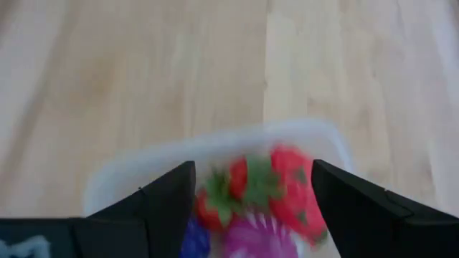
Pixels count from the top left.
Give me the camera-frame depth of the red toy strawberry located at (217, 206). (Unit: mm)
148 mm
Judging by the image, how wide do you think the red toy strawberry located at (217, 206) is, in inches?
1.1 in
